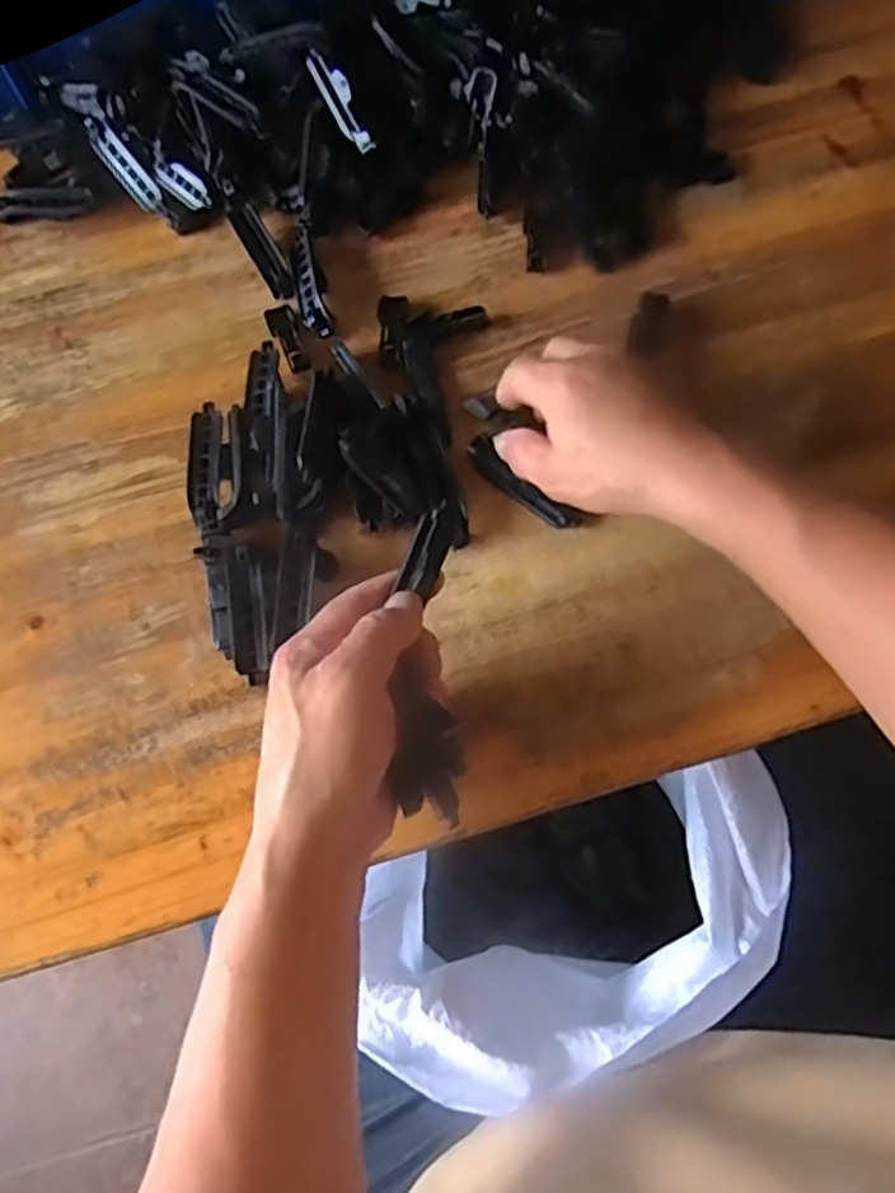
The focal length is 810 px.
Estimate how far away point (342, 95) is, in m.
0.50
